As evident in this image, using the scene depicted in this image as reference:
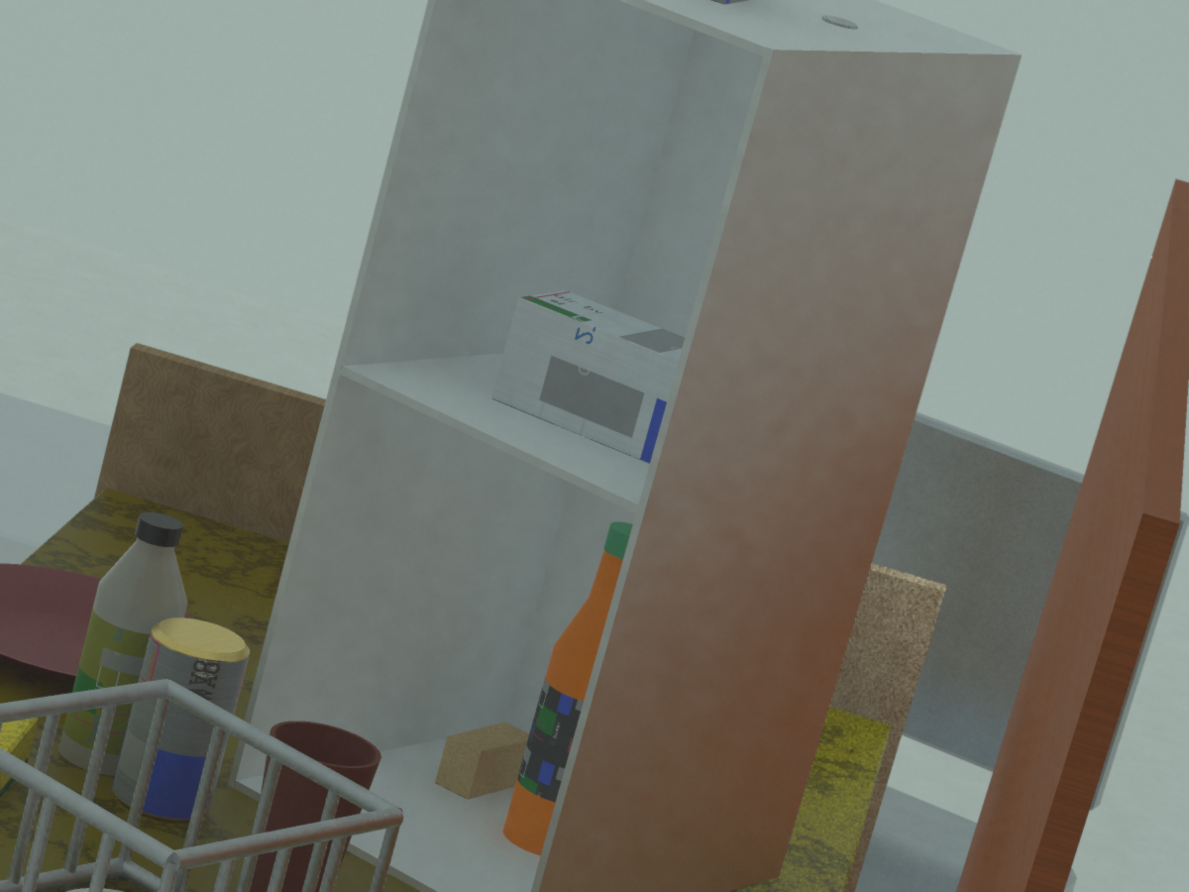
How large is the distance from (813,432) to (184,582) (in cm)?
66.5

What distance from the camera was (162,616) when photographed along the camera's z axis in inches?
107.87

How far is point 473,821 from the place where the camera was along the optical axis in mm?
2845

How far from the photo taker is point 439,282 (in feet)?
9.106

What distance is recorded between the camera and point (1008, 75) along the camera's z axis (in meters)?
2.752

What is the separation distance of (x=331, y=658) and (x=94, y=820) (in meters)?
0.516

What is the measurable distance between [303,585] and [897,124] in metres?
0.507

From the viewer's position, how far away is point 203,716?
254.7 cm

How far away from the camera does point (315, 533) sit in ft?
9.084

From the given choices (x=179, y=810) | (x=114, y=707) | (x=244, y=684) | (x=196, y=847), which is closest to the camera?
(x=196, y=847)

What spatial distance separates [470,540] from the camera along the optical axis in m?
2.920

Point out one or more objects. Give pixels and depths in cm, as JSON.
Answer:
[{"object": "can", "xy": [183, 734], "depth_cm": 269.1}, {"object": "bottle", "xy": [125, 632], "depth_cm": 273.8}]

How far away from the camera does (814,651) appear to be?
9.295ft

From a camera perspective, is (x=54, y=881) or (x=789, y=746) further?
(x=789, y=746)

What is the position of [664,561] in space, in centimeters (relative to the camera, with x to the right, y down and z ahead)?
(4.4, 7.3, 263.0)

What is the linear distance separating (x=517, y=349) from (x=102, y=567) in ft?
1.877

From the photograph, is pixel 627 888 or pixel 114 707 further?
pixel 627 888

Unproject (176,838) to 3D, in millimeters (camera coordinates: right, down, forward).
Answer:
(-272, 256, 2690)
